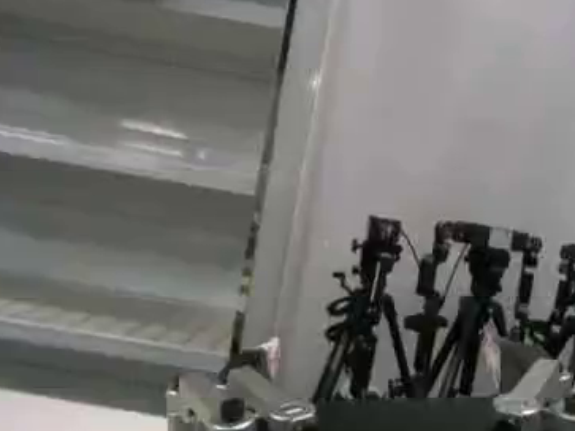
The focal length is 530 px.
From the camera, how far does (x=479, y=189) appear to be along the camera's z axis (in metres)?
1.549

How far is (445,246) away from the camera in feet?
3.761

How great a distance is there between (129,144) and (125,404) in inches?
27.19

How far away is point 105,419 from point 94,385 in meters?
0.933

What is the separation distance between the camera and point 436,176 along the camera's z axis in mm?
1560

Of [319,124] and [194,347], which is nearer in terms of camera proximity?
[194,347]

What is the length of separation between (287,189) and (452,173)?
51.1cm

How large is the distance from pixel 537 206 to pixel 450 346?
62.3 cm

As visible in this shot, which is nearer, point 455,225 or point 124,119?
point 455,225

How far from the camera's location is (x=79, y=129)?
5.018 feet

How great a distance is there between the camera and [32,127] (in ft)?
5.064

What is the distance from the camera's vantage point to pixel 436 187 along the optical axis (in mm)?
1560

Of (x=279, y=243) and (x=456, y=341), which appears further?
(x=279, y=243)

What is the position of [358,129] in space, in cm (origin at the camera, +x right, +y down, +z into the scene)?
(21.9, -25.9, 158.3)

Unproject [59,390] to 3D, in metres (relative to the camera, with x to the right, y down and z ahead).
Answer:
(-0.591, 0.462, 1.467)

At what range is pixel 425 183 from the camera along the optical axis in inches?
61.52

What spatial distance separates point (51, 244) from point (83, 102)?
391mm

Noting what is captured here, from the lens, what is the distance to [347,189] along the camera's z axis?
1580mm

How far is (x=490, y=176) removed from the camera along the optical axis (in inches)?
60.90

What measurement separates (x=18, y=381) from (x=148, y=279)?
42.4 cm

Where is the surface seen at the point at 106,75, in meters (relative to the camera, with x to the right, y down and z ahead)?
(-0.475, -0.374, 1.526)
